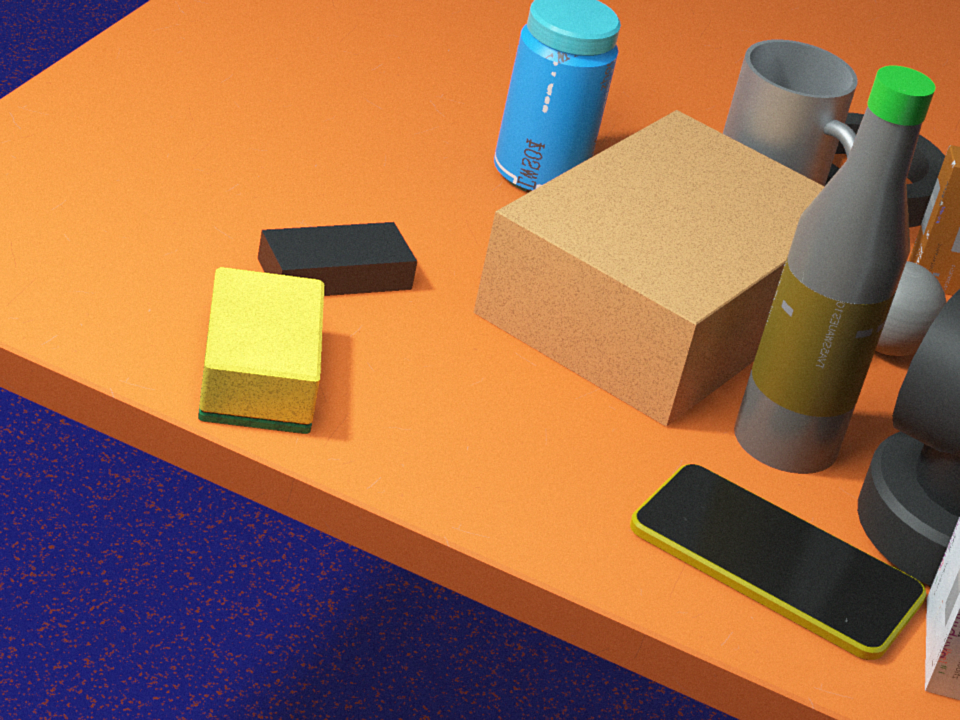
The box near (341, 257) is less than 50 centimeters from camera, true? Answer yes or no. No.
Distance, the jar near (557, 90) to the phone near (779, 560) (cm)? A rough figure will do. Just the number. 36
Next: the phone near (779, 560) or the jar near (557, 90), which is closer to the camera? phone
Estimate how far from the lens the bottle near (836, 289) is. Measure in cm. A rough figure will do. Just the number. 114
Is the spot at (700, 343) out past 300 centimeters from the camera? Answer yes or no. No.
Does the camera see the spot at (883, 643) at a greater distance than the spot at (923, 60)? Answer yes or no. No.
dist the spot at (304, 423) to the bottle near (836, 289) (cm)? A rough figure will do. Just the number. 29
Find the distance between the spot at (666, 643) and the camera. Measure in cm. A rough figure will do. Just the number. 108
